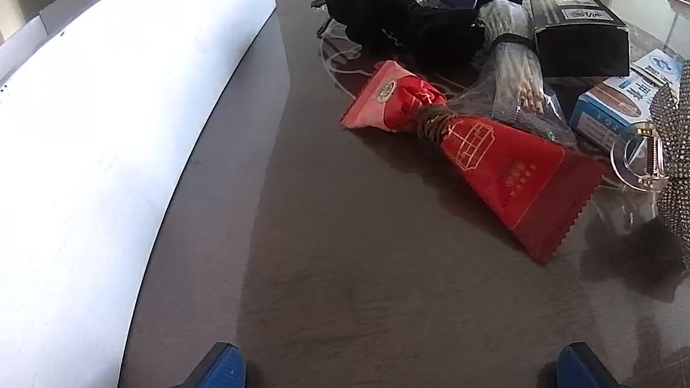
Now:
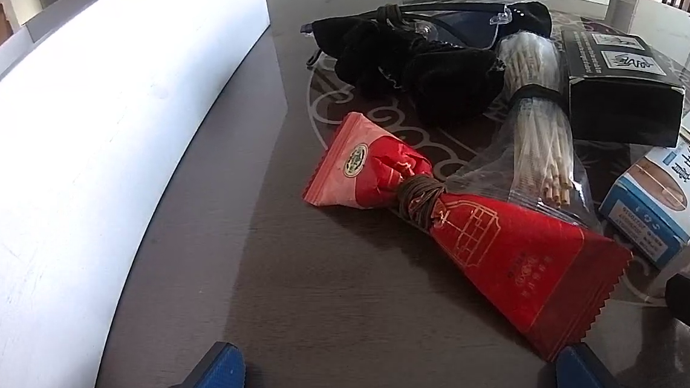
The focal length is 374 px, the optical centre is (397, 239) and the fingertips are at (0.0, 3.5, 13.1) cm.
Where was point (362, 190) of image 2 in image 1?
[389, 113]
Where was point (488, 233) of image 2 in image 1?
[485, 142]
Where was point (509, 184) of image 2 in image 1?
[493, 98]
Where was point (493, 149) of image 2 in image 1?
[479, 80]
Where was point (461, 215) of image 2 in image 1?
[464, 127]
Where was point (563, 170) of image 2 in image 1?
[534, 86]
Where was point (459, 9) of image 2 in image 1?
out of view
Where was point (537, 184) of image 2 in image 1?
[515, 96]
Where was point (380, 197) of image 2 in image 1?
[402, 118]
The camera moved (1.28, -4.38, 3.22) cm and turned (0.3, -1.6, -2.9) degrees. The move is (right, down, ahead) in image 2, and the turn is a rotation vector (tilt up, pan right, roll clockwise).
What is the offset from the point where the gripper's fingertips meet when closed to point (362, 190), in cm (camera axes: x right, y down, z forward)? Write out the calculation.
Same point in image 1: (389, 113)
Lens distortion: too large to triangulate
Estimated depth ≈ 13.5 cm
Right of the camera = (x - centre x) * depth / focal length = (362 - 397) * 13.5 / 374 = -1.3 cm
Down from the camera = (y - centre y) * depth / focal length = (190 - 239) * 13.5 / 374 = -1.8 cm
From the fingertips = (right, down, depth) - fingertips = (-1.3, -1.8, 13.5) - (0.0, 3.5, 13.1) = (-1.3, -5.3, 0.4) cm
Between the fingers? no
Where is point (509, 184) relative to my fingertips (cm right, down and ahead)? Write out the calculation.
Same point in image 1: (493, 98)
Lens distortion: too large to triangulate
Estimated depth ≈ 13.5 cm
Right of the camera ≈ 4.2 cm
Down from the camera ≈ -2.1 cm
From the fingertips = (right, down, depth) - fingertips = (4.2, -2.1, 13.5) - (0.0, 3.5, 13.1) = (4.2, -5.6, 0.4) cm
Between the fingers? no
